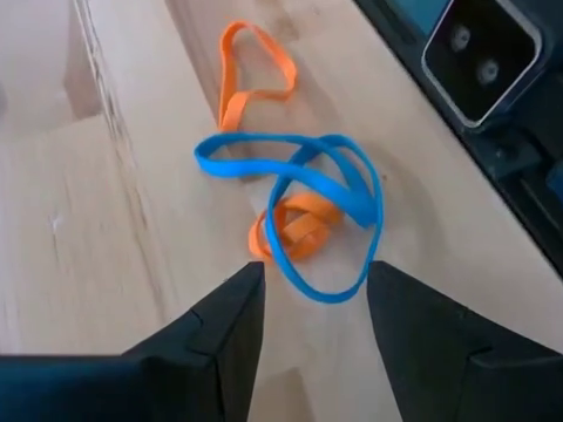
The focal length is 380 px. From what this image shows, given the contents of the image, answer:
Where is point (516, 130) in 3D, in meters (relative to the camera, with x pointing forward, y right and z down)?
(0.148, 0.093, -0.032)

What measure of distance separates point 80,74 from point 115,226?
8.2 centimetres

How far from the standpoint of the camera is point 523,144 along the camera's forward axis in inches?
5.95

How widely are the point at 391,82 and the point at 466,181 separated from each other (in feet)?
0.192

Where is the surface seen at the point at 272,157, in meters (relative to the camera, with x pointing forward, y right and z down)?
(0.158, -0.004, -0.022)

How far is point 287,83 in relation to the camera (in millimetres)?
175

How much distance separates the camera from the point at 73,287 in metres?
0.132

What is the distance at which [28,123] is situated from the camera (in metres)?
0.163

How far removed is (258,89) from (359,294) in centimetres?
10.1

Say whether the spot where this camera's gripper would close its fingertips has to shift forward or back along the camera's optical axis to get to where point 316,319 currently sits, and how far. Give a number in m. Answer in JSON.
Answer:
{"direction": "forward", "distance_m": 0.020}

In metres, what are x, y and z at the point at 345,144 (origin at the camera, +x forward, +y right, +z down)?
(0.155, 0.026, -0.027)

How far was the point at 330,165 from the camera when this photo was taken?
157 millimetres

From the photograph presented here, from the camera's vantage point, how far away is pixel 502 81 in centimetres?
13.4

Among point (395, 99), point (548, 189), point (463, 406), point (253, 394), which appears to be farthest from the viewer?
point (395, 99)

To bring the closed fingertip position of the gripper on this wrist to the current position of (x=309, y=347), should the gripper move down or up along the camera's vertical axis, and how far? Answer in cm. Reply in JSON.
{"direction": "down", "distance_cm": 2.5}

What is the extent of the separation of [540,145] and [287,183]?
0.336ft

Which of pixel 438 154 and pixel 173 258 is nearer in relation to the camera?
pixel 173 258

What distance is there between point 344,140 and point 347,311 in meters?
0.068

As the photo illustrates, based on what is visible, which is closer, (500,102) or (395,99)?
(500,102)

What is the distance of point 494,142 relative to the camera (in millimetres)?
155

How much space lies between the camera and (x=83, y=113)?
166mm

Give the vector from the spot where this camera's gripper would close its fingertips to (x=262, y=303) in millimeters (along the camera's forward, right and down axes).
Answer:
(-15, -16, 3)

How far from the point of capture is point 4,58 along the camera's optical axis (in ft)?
0.587

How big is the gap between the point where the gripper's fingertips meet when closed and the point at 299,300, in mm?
26

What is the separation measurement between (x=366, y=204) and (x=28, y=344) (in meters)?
0.122

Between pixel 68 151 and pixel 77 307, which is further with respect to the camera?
pixel 68 151

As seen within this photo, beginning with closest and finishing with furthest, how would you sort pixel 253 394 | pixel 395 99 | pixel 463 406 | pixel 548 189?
pixel 463 406 < pixel 253 394 < pixel 548 189 < pixel 395 99
